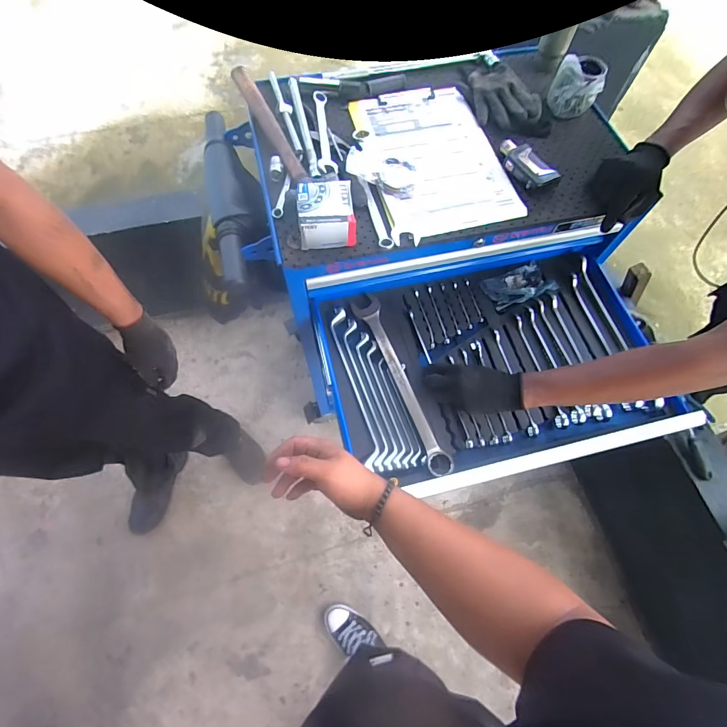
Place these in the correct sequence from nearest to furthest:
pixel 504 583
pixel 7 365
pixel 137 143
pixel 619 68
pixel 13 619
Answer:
pixel 504 583 → pixel 7 365 → pixel 619 68 → pixel 13 619 → pixel 137 143

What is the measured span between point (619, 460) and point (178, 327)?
173.0 centimetres

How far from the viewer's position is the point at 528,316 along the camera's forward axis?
76.3 centimetres

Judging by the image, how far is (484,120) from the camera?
30.19 inches

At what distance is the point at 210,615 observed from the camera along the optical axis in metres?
1.182

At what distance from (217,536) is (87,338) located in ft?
2.668

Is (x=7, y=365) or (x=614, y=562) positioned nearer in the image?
(x=7, y=365)

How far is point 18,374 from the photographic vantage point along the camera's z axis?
58.6 centimetres

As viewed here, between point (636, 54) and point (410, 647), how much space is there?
1.766 metres

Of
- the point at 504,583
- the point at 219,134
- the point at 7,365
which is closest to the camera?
the point at 504,583

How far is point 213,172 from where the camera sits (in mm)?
746

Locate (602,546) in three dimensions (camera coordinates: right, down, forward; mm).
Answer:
(820, 627, 1346)

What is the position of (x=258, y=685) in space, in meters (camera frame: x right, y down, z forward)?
(-0.301, 0.924, 1.126)

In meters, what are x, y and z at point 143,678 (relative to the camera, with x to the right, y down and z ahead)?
(-0.633, 0.905, 1.128)

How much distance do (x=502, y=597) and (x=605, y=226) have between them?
63.0 cm

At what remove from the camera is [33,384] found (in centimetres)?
61.3

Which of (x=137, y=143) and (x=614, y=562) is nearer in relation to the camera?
(x=614, y=562)

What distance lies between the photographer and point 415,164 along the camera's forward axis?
2.289ft

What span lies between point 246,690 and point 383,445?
997 millimetres

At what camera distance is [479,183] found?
0.699 metres

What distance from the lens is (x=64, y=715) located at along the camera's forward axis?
1.081 meters

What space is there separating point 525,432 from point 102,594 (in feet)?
4.414
